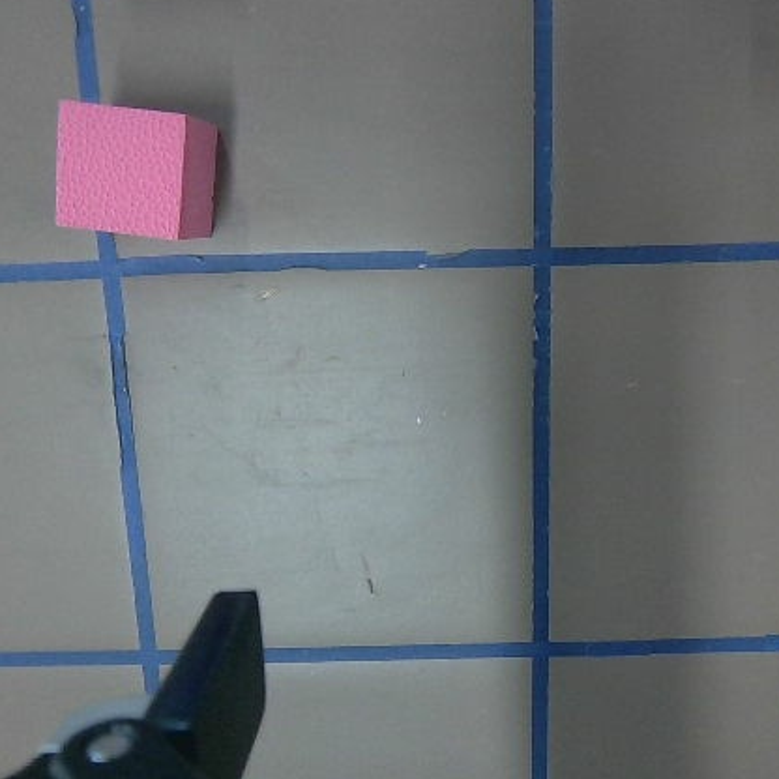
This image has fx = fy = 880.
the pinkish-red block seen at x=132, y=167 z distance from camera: 41.8 cm
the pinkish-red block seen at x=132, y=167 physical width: 8.0 cm
